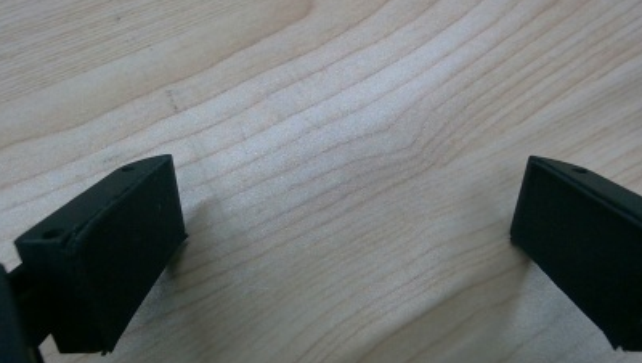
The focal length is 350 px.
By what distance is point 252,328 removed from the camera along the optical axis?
8.9 cm

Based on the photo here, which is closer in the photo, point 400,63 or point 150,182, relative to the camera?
point 150,182

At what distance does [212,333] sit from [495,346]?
0.073 m

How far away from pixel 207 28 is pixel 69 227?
92mm

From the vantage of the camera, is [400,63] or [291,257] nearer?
[291,257]

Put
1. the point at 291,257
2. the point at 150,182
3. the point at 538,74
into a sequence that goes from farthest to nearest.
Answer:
1. the point at 538,74
2. the point at 291,257
3. the point at 150,182

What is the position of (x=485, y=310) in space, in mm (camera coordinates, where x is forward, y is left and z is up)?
(91, -44, -34)

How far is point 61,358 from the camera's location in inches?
3.09

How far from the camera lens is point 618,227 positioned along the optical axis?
0.196ft

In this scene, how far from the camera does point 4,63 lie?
11.7 centimetres

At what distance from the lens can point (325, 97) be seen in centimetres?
11.4

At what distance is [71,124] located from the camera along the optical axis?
109 mm

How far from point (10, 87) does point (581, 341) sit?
0.185 m

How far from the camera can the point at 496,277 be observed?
0.309 feet

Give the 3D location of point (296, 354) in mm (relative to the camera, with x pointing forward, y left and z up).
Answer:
(87, 6, -43)

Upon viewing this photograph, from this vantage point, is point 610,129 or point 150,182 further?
point 610,129

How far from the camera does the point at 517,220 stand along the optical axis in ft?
0.306

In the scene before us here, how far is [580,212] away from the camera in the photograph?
0.067 meters

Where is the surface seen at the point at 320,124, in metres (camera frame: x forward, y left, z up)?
(0.110, 0.000, 0.018)

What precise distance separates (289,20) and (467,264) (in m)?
0.101

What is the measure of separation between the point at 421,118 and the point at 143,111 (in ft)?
0.290

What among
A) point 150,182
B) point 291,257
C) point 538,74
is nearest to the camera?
point 150,182
